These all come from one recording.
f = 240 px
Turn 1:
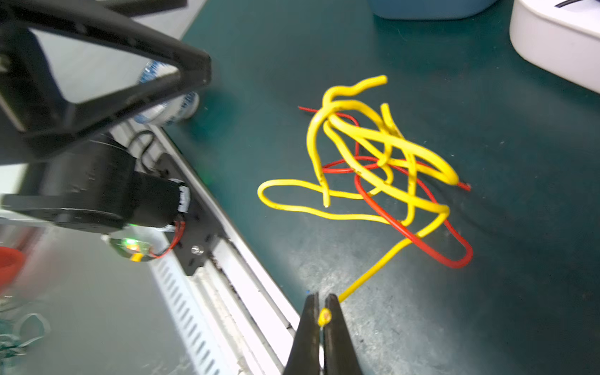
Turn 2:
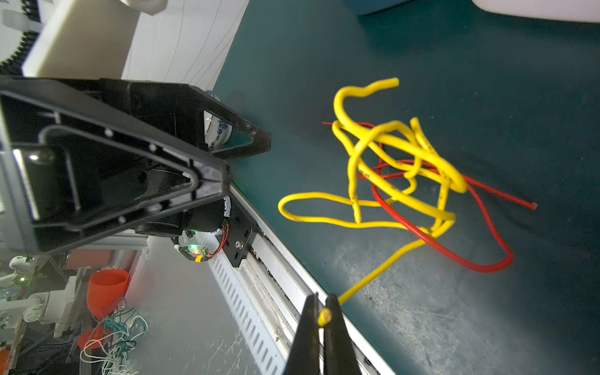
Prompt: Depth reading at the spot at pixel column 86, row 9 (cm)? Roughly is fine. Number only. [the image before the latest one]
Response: 9

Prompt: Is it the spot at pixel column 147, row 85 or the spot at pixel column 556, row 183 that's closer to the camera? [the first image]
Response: spot at pixel column 147, row 85

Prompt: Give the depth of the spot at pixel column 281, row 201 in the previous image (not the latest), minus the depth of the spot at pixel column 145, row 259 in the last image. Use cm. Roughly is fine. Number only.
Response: -40

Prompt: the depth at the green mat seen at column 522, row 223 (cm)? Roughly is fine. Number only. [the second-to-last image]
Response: 17

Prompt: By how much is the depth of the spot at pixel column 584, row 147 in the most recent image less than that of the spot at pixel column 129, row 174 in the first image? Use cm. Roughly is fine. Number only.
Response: 14

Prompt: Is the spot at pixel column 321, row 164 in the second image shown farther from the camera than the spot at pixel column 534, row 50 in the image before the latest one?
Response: yep

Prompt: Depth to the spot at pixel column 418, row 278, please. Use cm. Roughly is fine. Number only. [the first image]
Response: 20

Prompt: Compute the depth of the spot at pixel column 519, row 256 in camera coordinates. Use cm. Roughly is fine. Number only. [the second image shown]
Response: 15

